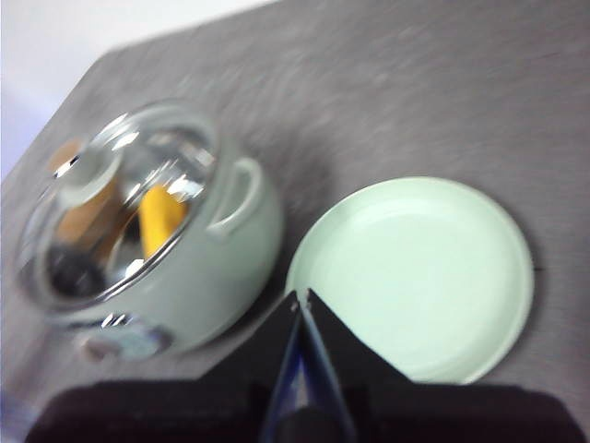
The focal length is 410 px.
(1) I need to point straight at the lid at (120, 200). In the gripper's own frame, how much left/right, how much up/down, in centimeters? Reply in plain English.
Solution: In gripper coordinates, pointing the fingers straight at the lid at (120, 200) calls for a shift of 20.8 cm left and 8.0 cm down.
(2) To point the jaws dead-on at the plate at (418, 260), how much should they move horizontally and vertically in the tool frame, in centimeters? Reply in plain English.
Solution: In the gripper's own frame, pointing the fingers straight at the plate at (418, 260) calls for a shift of 10.3 cm right and 9.3 cm down.
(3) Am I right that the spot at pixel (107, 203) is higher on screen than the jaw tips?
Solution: Yes.
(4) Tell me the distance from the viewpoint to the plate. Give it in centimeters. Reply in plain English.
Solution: Along the camera's viewing axis, the plate is 36.6 cm out.
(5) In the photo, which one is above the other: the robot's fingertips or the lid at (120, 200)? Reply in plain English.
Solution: The lid at (120, 200) appears above the robot's fingertips in the photo.
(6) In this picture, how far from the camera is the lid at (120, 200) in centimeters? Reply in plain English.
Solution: Looking through the camera, the lid at (120, 200) is about 48.0 cm away.
